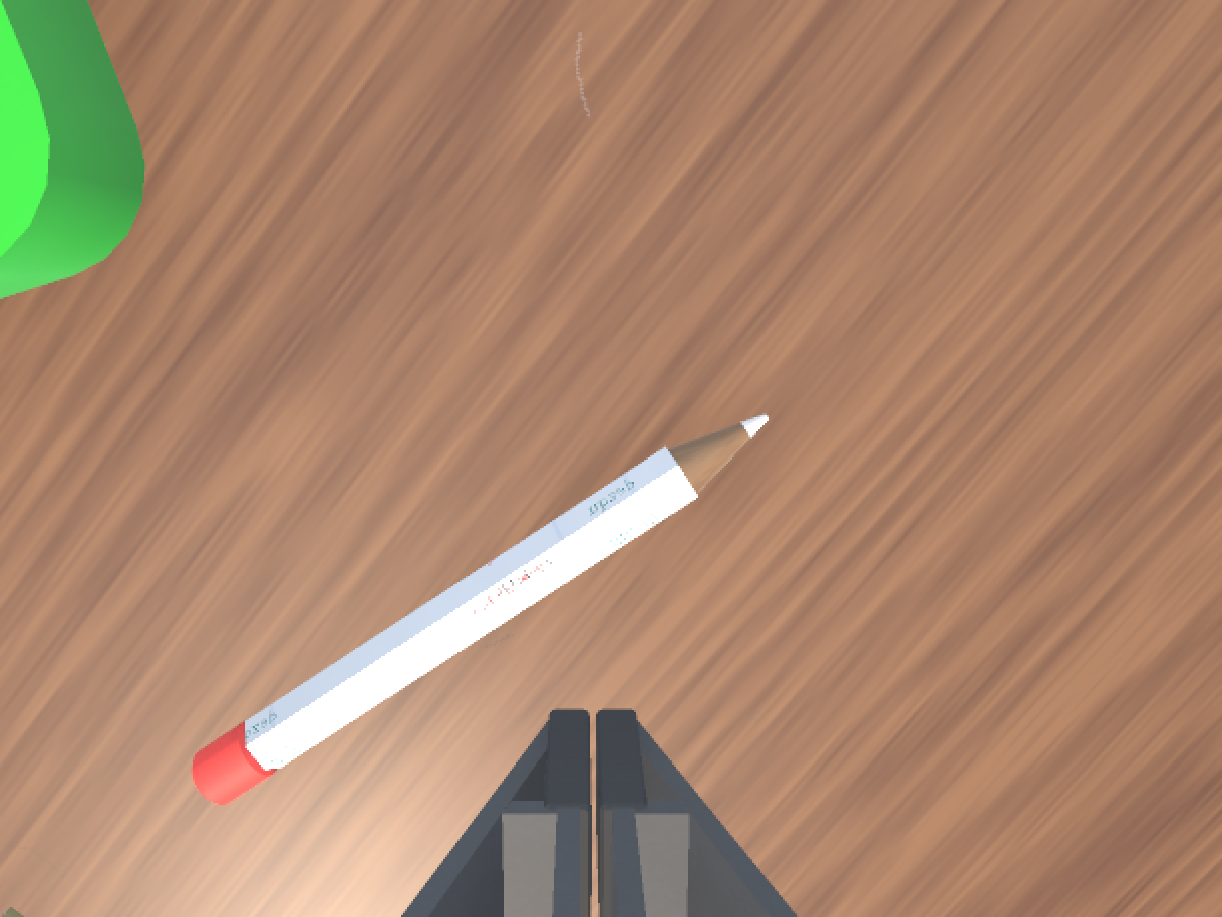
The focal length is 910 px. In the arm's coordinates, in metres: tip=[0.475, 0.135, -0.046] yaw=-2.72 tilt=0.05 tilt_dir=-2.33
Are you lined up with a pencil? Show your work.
Pencil: at (464, 613)
Spot straight below the gripper: (583, 684)
Offset right in the image ~ -0.020 m
Offset up in the image ~ 0.018 m
Image right, in the arm's axes = (cos(yaw), sin(yaw)) = (cos(-2.72), sin(-2.72)) = (-0.912, -0.409)
Image up, in the arm's axes = (-sin(yaw), cos(yaw)) = (0.409, -0.912)
Move = offset right * image right + offset up * image up = -0.020 * (-0.912, -0.409) + 0.018 * (0.409, -0.912) = (0.026, -0.008) m
New position = tip + move = (0.475, 0.135) + (0.026, -0.008) = (0.501, 0.127) m
Length of the move = sqrt(0.026**2 + (-0.008)**2) = 0.027 m
Lined up (within 0.02 m)? 0.027 >= 0.02, so no
